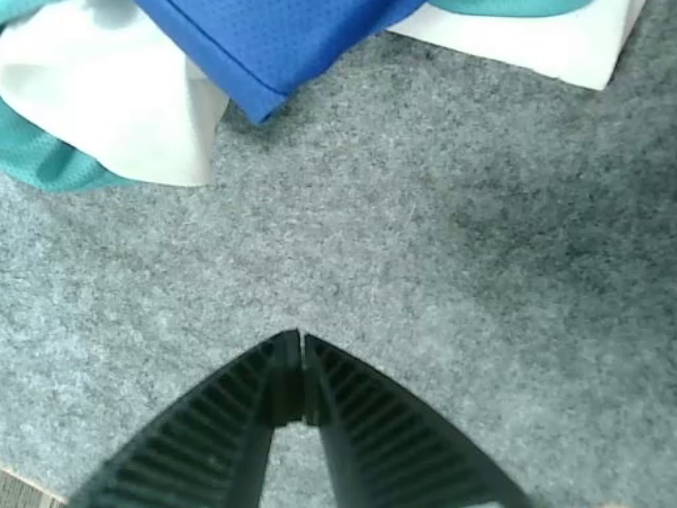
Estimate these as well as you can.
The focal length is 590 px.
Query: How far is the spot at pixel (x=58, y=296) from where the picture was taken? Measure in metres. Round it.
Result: 0.21
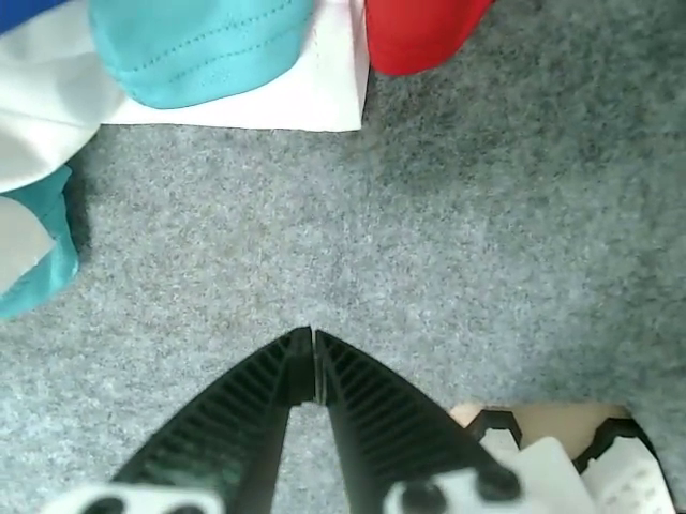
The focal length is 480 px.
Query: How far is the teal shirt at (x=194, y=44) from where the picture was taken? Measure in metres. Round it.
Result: 0.13
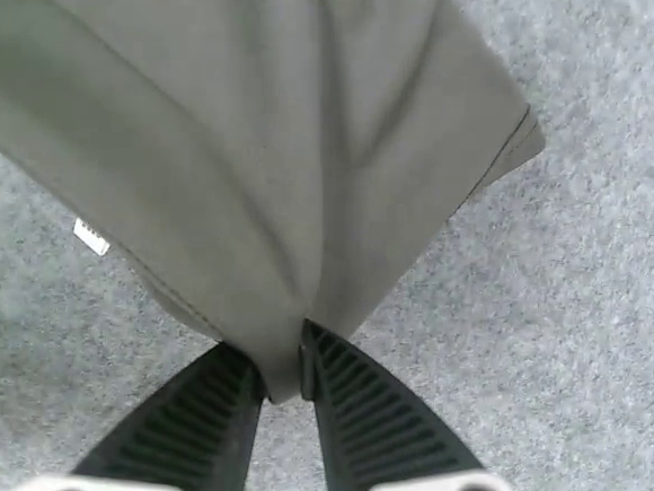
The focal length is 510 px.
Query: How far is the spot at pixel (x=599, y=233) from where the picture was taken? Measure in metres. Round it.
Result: 0.25
